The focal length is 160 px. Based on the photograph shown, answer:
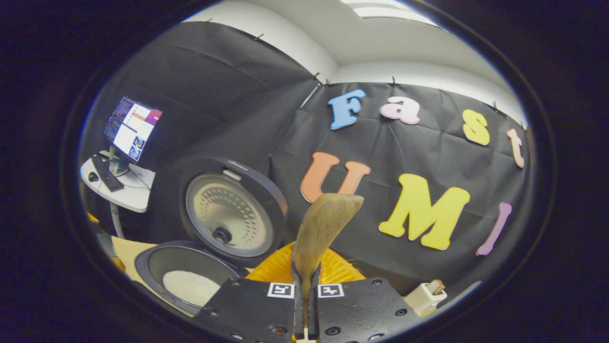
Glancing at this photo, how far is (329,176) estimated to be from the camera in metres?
0.813

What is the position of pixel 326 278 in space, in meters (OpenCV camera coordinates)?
(0.016, 0.068, 0.084)

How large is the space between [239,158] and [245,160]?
40 mm

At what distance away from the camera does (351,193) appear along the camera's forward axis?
711 millimetres

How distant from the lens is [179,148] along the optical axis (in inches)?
29.21

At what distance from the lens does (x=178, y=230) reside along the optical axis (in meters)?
0.785

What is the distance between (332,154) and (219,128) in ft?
2.398

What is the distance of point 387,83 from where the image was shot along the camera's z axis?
804 millimetres

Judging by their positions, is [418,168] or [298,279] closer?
[298,279]

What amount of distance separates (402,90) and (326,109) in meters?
0.612

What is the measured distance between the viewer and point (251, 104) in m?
0.887

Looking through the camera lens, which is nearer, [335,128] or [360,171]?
[360,171]

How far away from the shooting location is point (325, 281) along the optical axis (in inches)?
3.19

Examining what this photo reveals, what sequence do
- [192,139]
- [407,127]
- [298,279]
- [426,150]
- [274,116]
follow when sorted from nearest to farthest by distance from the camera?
1. [298,279]
2. [426,150]
3. [407,127]
4. [192,139]
5. [274,116]

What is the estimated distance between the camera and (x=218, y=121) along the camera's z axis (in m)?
0.837

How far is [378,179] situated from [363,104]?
0.618 meters

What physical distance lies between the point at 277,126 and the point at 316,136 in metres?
0.284

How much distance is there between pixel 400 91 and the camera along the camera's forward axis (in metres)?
0.716

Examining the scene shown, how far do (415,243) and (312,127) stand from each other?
97.5cm

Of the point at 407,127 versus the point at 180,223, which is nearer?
the point at 407,127

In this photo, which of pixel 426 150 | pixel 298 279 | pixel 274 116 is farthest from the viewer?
pixel 274 116

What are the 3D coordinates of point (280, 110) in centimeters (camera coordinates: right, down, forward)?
(-15.2, -61.5, 101.3)

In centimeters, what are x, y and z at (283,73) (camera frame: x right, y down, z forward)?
(-15.1, -102.8, 95.0)
